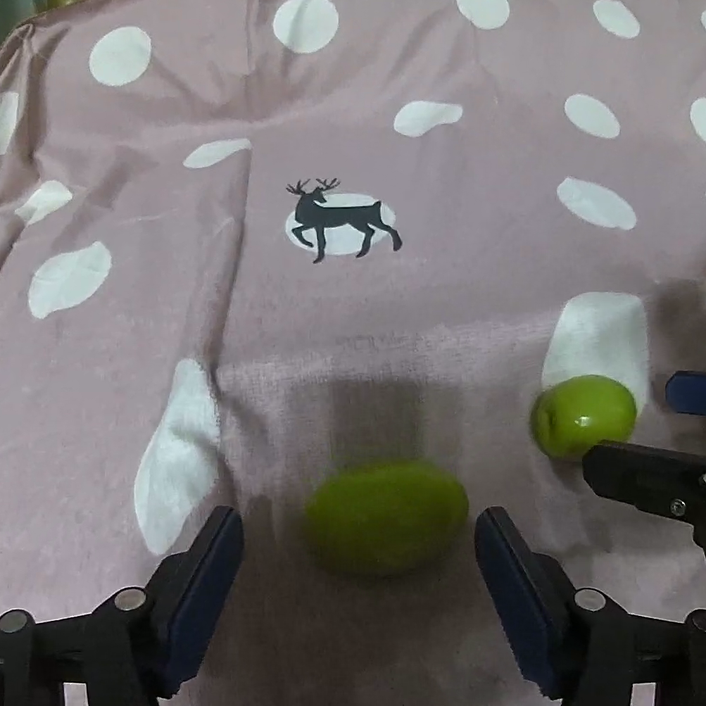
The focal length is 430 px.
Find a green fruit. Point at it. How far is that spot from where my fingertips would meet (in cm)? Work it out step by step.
Where the fingertips would meet: pixel (357, 513), depth: about 13.1 cm
Green fruit: pixel (388, 517), depth: about 12.0 cm
Ahead = object depth - fingertip depth = 12.0 - 13.1 = -1.1 cm
Right of the fingertips: about 0.9 cm
Down from the fingertips: about -0.2 cm
Distance = sqrt(ahead^2 + right^2 + down^2) = sqrt((-1.1)^2 + 0.9^2 + (-0.2)^2) = 1.4 cm
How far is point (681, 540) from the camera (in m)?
0.13
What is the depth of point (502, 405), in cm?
16.6
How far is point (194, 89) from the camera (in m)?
0.32
